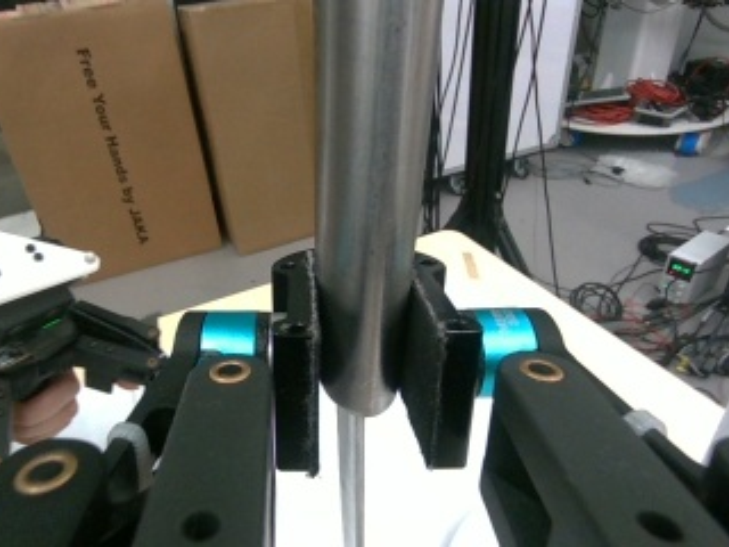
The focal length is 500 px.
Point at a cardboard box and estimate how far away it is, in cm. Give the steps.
Position in the image: (80, 74)
Opposite edges: (13, 157), (191, 119)
Span in pixels = √((191 − 13)² + (157 − 119)²) = 182 px
True span ≈ 59.7 cm
Depth = focal length × true span / span in pixels = 500 × 59.7 / 182 = 164.0 cm
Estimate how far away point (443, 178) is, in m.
2.234
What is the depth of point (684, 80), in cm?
268.0
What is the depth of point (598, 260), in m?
1.762
